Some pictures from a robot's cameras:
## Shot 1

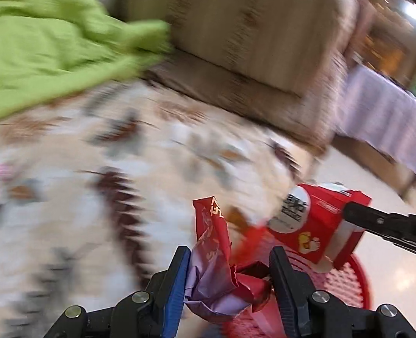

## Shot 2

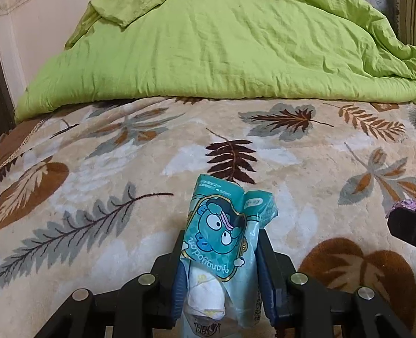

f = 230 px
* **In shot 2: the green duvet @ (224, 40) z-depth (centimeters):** 41.8
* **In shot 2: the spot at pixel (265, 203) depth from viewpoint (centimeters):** 11.4
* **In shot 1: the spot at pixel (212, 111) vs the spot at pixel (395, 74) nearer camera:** spot at pixel (212, 111)
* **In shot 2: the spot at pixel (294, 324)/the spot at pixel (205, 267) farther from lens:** spot at pixel (205, 267)
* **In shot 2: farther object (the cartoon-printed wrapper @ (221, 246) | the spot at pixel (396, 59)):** spot at pixel (396, 59)
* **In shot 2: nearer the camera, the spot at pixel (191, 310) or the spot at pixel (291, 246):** spot at pixel (191, 310)
